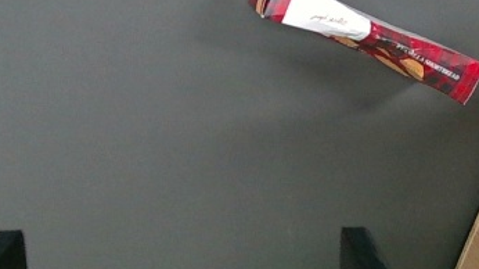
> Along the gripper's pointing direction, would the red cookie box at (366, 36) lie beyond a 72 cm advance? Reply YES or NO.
NO
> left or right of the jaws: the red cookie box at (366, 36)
right
